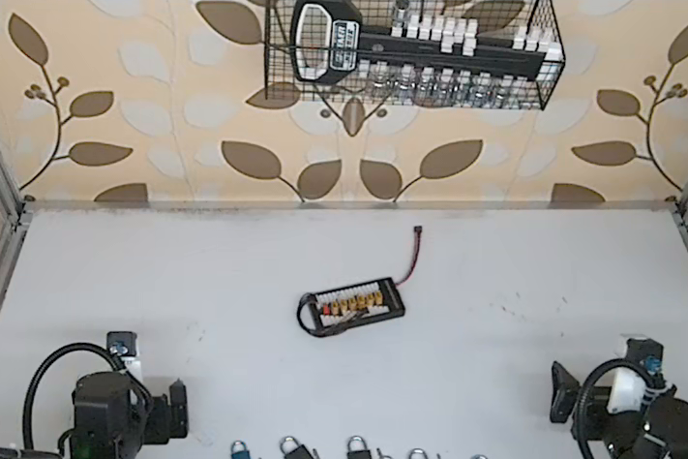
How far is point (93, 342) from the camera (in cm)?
84.4
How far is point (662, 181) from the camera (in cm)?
122.6
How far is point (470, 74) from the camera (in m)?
0.88
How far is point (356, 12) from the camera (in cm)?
85.3
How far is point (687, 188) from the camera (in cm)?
123.2
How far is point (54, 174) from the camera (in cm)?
123.3
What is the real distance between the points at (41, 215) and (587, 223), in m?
0.94
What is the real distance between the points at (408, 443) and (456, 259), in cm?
35.9
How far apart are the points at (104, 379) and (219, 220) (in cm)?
50.8
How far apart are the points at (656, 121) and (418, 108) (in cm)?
37.5
